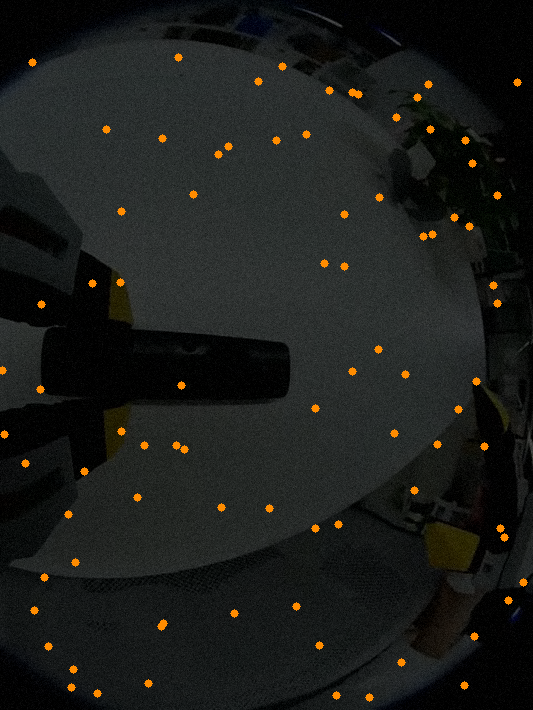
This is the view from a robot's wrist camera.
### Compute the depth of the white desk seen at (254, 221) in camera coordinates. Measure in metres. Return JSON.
{"answer_m": 0.160}

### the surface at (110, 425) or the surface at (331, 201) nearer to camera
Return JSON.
{"answer": "surface at (110, 425)"}

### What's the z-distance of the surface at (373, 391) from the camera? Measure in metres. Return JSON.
{"answer_m": 0.218}

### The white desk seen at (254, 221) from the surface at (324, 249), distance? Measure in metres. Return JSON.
{"answer_m": 0.074}

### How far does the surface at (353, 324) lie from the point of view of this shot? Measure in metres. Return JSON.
{"answer_m": 0.204}

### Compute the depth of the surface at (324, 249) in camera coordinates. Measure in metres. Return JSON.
{"answer_m": 0.191}

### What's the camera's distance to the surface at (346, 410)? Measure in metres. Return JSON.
{"answer_m": 0.199}

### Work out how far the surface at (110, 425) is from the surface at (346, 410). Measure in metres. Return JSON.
{"answer_m": 0.188}

